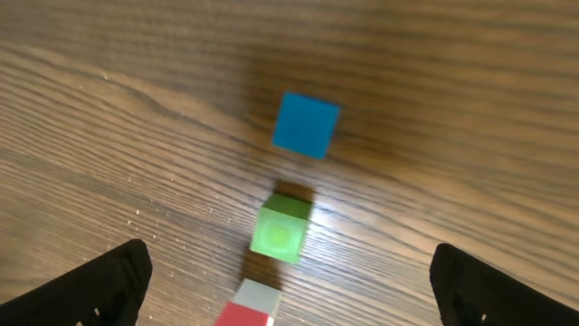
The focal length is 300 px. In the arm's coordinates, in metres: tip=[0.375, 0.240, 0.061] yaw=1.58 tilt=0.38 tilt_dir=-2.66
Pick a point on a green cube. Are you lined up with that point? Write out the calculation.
Green cube: at (281, 229)
Going straight down, the gripper lands at: (313, 198)
Error right in the picture ≈ -0.013 m
Error up in the picture ≈ -0.011 m
Picture right, in the arm's axes = (cos(yaw), sin(yaw)) = (cos(1.58), sin(1.58)) = (-0.009, 1.000)
Picture up, in the arm's axes = (-sin(yaw), cos(yaw)) = (-1.000, -0.009)
Move = error right × picture right + error up × picture up = -0.013 × (-0.009, 1.000) + (-0.011) × (-1.000, -0.009) = (0.011, -0.013) m
Goal = tip + move = (0.375, 0.240) + (0.011, -0.013) = (0.386, 0.227) m
Distance to move = √(0.011² + (-0.013)²) = 0.017 m
Lined up (within 0.02 m)? 0.017 < 0.02, so yes
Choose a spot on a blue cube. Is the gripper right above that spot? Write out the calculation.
Blue cube: at (308, 126)
Going straight down, the gripper lands at: (313, 198)
Error right in the picture ≈ -0.002 m
Error up in the picture ≈ 0.042 m
Picture right, in the arm's axes = (cos(yaw), sin(yaw)) = (cos(1.58), sin(1.58)) = (-0.009, 1.000)
Picture up, in the arm's axes = (-sin(yaw), cos(yaw)) = (-1.000, -0.009)
Move = error right × picture right + error up × picture up = -0.002 × (-0.009, 1.000) + 0.042 × (-1.000, -0.009) = (-0.042, -0.002) m
Goal = tip + move = (0.375, 0.240) + (-0.042, -0.002) = (0.333, 0.238) m
Distance to move = √((-0.042)² + (-0.002)²) = 0.042 m
Lined up (within 0.02 m)? 0.042 ≥ 0.02, so no
